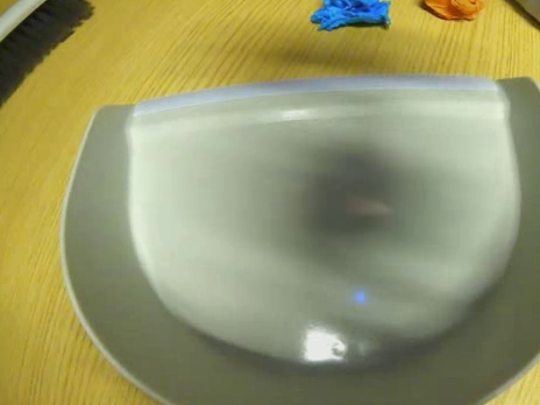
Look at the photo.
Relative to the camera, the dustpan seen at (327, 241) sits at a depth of 15.3 cm.
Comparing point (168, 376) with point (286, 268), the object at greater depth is point (286, 268).
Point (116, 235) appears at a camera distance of 16.4 cm.
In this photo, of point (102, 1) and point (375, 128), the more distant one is point (102, 1).
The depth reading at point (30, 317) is 16.7 cm.
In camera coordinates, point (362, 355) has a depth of 13.5 cm.
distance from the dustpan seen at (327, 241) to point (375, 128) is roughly 6.3 cm
